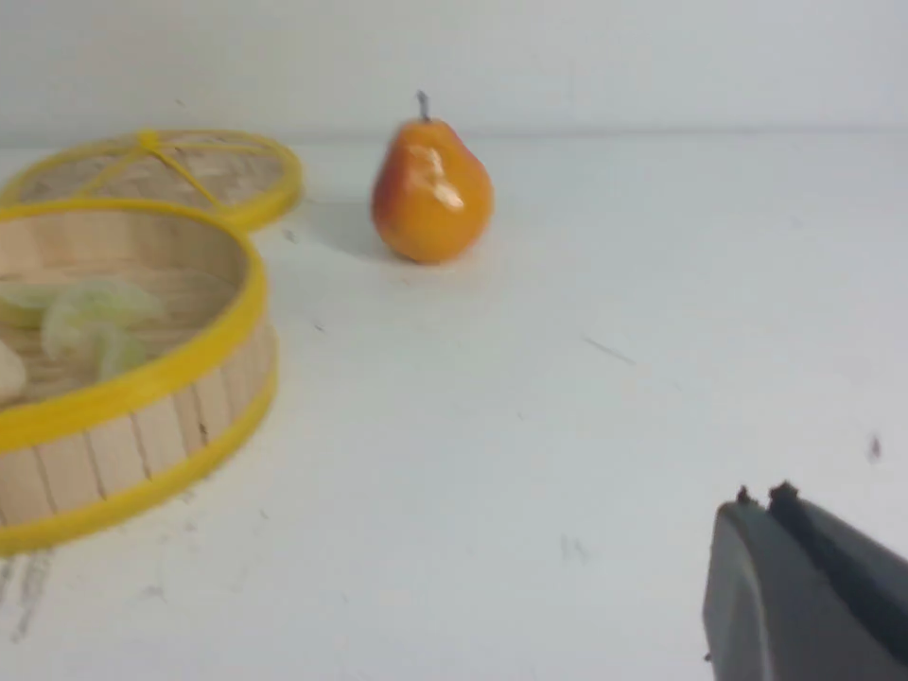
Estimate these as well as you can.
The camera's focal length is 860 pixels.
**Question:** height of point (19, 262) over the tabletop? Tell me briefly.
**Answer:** Relative to the tabletop, the height of point (19, 262) is 3.5 centimetres.

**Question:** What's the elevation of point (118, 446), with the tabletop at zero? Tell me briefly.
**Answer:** Measured up from the tabletop, point (118, 446) is at 3.6 centimetres.

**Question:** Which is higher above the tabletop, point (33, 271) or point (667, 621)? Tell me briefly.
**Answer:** Of point (33, 271) and point (667, 621), point (33, 271) is higher.

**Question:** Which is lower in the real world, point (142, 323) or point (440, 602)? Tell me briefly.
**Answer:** The one that's lower is point (440, 602).

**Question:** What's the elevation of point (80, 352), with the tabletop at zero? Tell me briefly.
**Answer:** Relative to the tabletop, the height of point (80, 352) is 2.8 centimetres.

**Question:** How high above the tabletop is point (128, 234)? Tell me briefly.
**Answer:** Relative to the tabletop, the height of point (128, 234) is 4.4 centimetres.

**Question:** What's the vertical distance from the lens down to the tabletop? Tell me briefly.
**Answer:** The camera is 24.9 centimetres above the tabletop.

